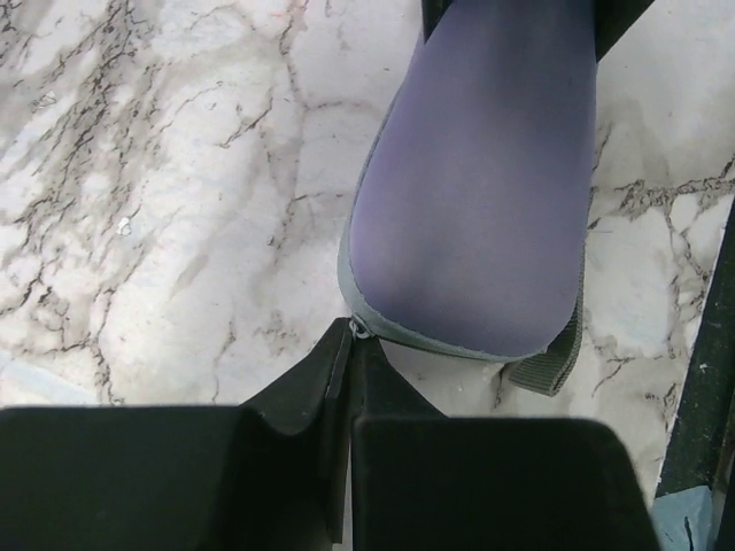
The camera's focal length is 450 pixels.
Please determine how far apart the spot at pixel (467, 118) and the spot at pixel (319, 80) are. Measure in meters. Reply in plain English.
A straight line from the spot at pixel (467, 118) to the spot at pixel (319, 80) would be 0.096 meters long.

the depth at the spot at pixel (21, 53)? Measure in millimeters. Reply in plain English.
Relative to the camera, the spot at pixel (21, 53) sits at a depth of 192 millimeters.

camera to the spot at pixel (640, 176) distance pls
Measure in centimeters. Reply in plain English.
From the lens, the spot at pixel (640, 176) is about 18.1 centimeters away.

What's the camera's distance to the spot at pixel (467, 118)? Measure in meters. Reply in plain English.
From the lens, the spot at pixel (467, 118) is about 0.118 meters away.

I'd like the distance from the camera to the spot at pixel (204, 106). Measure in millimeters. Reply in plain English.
In camera coordinates, the spot at pixel (204, 106) has a depth of 186 millimeters.

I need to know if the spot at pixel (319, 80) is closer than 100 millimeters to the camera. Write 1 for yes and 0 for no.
0

